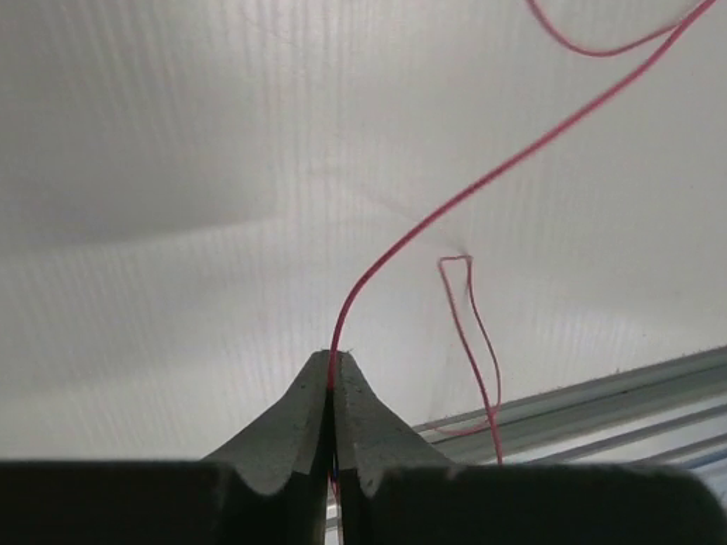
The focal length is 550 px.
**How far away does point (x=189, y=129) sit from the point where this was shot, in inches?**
6.6 in.

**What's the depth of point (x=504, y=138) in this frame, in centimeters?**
20.8 cm.

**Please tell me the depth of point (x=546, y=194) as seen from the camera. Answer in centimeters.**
22.7 cm.

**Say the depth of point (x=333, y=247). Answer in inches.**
8.1 in.

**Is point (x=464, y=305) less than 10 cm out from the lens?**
No.

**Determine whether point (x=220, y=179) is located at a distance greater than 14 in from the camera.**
No.

